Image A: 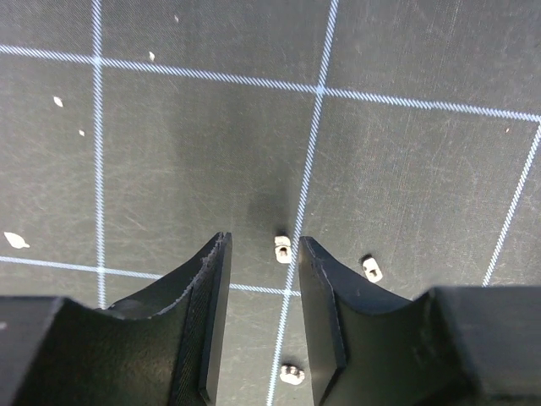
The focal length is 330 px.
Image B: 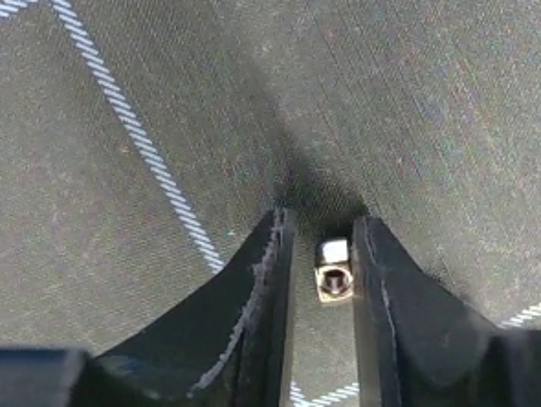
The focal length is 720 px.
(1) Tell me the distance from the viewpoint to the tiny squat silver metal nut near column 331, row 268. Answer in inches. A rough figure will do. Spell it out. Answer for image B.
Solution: Six inches
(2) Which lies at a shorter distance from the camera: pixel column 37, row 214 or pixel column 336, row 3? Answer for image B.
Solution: Pixel column 336, row 3
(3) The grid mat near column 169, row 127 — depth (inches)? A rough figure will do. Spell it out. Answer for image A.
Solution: Six inches
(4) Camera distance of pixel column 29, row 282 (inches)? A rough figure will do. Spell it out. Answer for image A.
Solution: Seven inches
